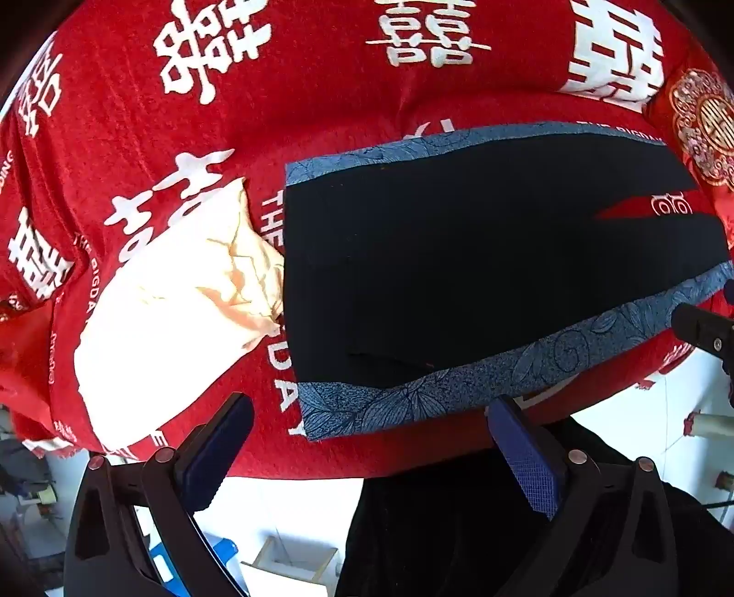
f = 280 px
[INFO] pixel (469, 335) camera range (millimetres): 271
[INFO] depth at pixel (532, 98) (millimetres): 356
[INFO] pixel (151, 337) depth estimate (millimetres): 341
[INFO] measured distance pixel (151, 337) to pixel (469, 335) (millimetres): 439
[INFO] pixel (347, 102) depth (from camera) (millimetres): 375
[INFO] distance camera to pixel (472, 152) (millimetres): 339
